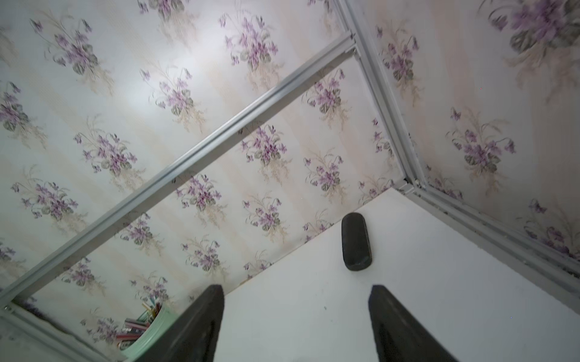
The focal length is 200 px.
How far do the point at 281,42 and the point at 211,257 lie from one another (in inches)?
23.82

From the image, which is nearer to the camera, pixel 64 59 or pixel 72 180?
pixel 64 59

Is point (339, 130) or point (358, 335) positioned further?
point (339, 130)

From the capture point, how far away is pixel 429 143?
48.7 centimetres

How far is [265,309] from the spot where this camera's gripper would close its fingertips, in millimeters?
468

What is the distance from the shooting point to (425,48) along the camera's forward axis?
0.358 metres

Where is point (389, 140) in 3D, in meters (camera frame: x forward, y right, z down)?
(0.583, 0.283, -0.107)

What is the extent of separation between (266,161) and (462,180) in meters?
0.465

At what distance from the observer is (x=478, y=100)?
0.323 m

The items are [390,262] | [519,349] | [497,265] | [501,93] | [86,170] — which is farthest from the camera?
[86,170]

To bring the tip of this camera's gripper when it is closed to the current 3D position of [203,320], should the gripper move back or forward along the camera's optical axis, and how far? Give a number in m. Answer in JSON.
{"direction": "back", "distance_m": 0.019}

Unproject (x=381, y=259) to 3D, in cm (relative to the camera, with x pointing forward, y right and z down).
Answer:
(42.3, 18.9, 15.4)

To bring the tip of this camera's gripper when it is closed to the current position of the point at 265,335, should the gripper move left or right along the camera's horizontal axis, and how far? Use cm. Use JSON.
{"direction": "left", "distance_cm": 5.5}

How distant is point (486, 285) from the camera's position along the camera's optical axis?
298 millimetres

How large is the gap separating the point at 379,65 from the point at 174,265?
790 mm

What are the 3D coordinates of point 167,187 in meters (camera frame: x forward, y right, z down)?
(0.567, -0.344, 0.019)

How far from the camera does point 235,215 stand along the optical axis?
61.2 centimetres

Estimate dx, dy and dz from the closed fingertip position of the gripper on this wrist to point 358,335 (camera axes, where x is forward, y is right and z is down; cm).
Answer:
(24.5, 11.3, 19.3)

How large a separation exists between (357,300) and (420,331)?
37.0 centimetres

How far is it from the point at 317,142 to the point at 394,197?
24.8 cm

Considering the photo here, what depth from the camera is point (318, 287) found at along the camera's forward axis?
0.458 m

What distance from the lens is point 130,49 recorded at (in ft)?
1.508

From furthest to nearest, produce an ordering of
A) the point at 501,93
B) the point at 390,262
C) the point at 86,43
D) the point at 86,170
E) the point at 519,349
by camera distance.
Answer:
the point at 86,170 → the point at 86,43 → the point at 390,262 → the point at 501,93 → the point at 519,349

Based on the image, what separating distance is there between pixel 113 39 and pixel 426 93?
684 millimetres

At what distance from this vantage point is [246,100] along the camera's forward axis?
1.686 feet

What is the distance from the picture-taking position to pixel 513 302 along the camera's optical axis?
26.9cm
